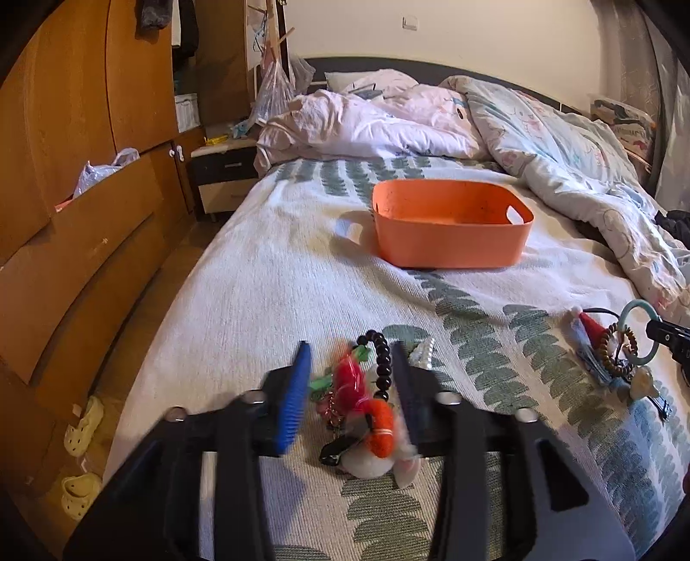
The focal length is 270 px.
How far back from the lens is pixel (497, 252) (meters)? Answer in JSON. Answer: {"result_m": 0.270}
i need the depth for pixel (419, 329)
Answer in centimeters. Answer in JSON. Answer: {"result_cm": 23.9}
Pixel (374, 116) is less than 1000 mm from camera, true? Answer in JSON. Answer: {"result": true}
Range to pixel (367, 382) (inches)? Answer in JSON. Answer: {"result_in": 7.0}
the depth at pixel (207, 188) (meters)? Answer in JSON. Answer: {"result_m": 1.234}
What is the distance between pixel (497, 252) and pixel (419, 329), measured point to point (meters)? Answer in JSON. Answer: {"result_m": 0.134}
